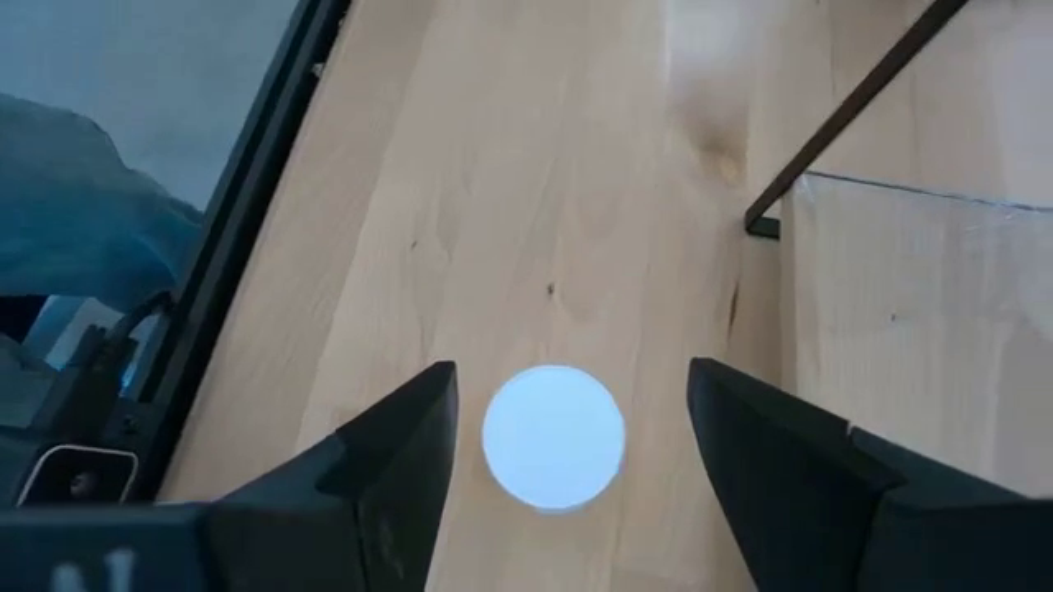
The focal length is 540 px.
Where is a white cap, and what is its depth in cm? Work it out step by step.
Pixel: (553, 436)
Endpoints: (553, 365), (553, 512)
Size in pixels = 512 - 365 = 147 px
Physical size ~ 4.6 cm
Distance = focal length * physical size / size in pixels = 540 * 4.6 / 147 = 16.9 cm
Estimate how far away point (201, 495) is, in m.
0.223
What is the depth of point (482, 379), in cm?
24.3
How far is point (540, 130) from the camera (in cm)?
28.7
